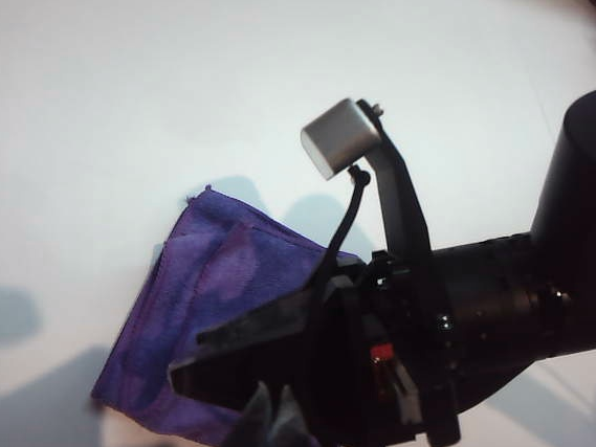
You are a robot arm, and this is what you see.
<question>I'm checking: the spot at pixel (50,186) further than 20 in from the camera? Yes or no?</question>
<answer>no</answer>
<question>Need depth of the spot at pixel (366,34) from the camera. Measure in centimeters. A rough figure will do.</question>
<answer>48 cm from the camera.</answer>
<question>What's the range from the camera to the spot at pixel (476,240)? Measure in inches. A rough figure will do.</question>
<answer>Somewhere near 18 in.</answer>
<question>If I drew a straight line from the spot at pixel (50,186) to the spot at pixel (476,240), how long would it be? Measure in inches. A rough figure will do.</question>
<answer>Straight line: 14 in.</answer>
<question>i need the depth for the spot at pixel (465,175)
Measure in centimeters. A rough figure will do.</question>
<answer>It's roughly 47 cm from the lens.</answer>
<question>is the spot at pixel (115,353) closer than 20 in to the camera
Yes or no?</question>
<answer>yes</answer>
